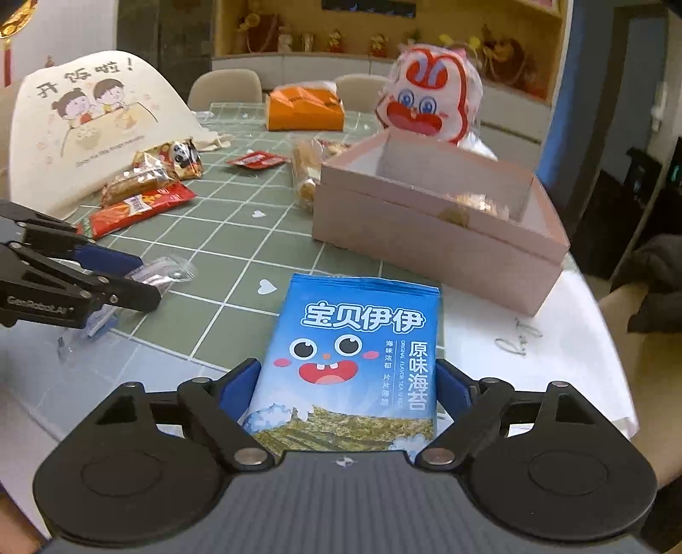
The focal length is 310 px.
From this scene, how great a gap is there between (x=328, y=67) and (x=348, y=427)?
1500mm

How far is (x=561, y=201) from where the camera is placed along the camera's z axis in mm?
2516

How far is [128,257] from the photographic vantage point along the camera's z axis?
197mm

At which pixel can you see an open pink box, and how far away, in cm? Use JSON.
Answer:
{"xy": [426, 247], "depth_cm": 23.1}

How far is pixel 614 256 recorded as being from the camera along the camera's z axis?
5.314 feet

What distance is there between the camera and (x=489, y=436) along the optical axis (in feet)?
0.20

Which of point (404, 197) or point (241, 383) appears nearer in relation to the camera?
point (241, 383)

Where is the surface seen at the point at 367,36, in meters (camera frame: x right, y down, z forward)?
(0.117, -1.263, 1.231)

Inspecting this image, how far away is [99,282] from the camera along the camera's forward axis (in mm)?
139

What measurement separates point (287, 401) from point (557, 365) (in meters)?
0.19

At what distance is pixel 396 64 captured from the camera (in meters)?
0.53

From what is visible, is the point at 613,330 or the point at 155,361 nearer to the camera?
the point at 155,361

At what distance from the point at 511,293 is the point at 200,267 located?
24.0cm

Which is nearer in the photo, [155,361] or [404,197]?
[155,361]

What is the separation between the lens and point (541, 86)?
1.03 m

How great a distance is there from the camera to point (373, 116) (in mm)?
664

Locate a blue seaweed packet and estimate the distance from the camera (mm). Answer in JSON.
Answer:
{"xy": [358, 333], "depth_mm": 137}

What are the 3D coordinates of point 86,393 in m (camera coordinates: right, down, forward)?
(-0.150, 0.062, 0.132)

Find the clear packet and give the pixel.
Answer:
(170,272)

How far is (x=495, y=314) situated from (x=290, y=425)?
178mm
